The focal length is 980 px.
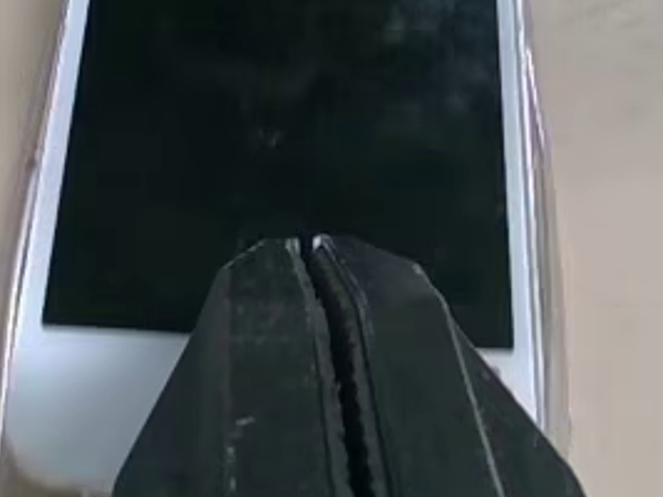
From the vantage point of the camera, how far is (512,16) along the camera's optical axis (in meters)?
0.13

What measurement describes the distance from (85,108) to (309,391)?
6.2 centimetres

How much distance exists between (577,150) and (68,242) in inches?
2.53

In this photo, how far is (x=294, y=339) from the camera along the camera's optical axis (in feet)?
0.24

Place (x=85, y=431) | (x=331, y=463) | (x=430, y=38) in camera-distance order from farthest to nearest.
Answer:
1. (x=430, y=38)
2. (x=85, y=431)
3. (x=331, y=463)

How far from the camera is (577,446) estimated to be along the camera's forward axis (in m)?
0.11

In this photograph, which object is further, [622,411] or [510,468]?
[622,411]

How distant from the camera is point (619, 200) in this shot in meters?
0.12

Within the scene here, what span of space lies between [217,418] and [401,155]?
56 millimetres

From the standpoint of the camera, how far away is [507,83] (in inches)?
4.83

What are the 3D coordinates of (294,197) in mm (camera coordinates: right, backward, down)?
(-4, -113, -6)

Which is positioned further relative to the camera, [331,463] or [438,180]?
[438,180]

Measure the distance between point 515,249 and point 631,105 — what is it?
31 mm

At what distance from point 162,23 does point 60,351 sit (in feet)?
0.14

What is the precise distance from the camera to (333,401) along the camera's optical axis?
6.9 cm

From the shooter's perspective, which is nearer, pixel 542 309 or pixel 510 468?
pixel 510 468

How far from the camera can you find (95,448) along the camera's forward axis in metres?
0.10

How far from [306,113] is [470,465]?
0.202ft

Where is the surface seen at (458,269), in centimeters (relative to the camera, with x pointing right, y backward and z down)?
(1.4, -11.1, 0.2)

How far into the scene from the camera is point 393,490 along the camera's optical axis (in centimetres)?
6.3

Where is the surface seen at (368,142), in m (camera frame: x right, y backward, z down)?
(0.004, -0.116, -0.012)

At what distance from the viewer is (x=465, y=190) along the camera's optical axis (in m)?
0.12

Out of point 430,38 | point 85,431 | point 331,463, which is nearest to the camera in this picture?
point 331,463
